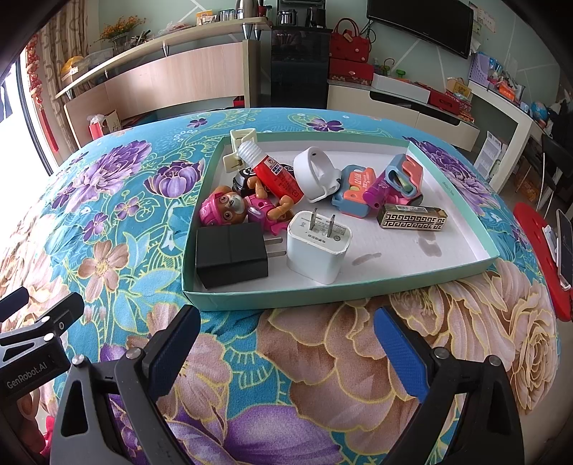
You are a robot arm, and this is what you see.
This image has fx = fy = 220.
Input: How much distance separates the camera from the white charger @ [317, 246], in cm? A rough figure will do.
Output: 13 cm
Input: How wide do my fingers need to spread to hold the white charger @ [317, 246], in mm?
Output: 40 mm
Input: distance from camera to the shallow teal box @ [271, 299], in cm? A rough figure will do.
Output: 14 cm
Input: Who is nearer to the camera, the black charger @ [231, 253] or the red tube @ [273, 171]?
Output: the black charger
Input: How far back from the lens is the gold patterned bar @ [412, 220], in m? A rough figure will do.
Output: 0.19 m
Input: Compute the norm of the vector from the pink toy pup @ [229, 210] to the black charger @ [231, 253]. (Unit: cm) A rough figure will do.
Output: 4 cm
